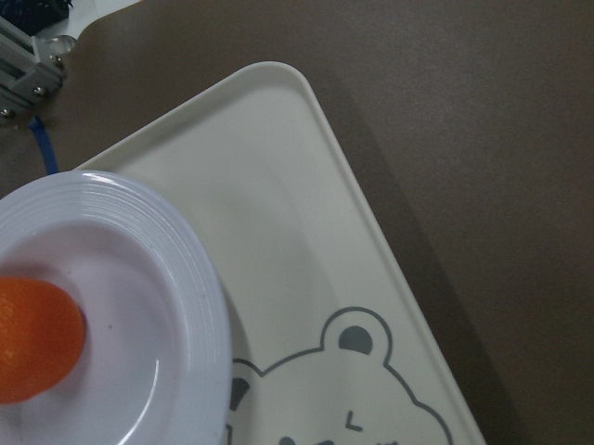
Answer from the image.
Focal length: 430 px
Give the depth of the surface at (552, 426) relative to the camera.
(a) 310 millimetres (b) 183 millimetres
b
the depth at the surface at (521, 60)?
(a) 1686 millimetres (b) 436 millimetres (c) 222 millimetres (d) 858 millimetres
c
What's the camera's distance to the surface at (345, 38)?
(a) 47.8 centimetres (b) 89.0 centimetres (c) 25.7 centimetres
c
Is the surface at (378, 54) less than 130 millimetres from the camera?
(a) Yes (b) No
b
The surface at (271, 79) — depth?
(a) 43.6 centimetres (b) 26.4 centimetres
b
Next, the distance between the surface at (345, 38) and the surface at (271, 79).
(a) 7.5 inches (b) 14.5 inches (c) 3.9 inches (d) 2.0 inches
d
